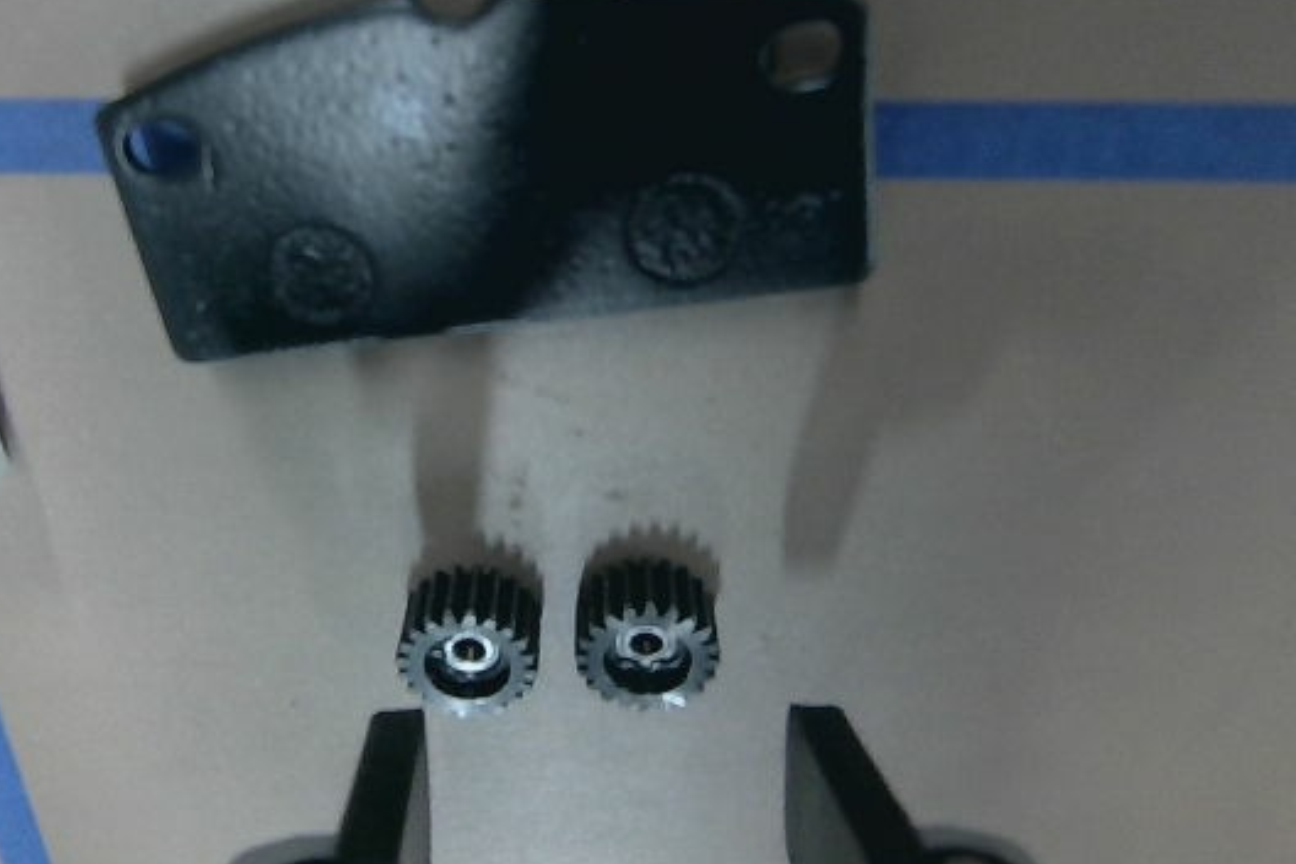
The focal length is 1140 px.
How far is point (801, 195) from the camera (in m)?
0.13
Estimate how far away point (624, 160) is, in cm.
13.2
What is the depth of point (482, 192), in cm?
13.4
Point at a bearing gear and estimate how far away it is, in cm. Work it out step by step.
Pixel: (470, 629)
Edge pixels: (463, 715), (471, 568)
Span in pixels = sqrt((471 - 463)**2 + (715 - 568)**2) = 147 px
Physical span ~ 2.3 cm
Depth = focal length * physical span / span in pixels = 1140 * 2.3 / 147 = 17.8 cm
